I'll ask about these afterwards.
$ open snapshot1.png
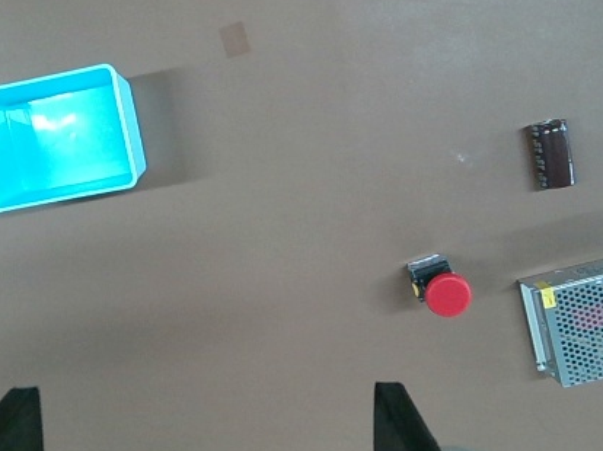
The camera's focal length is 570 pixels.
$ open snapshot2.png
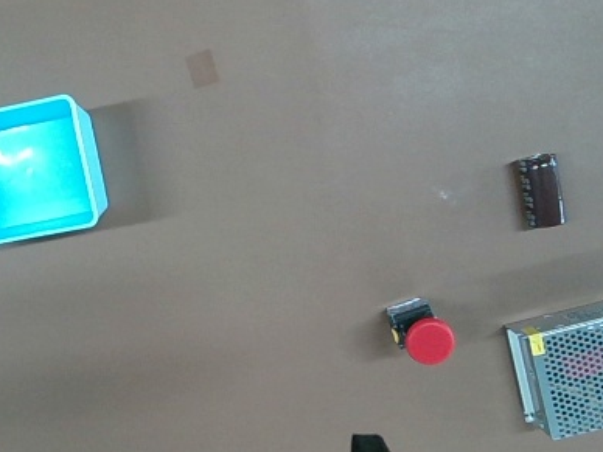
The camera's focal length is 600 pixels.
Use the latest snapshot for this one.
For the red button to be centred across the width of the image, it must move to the left.
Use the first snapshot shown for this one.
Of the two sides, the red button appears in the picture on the right.
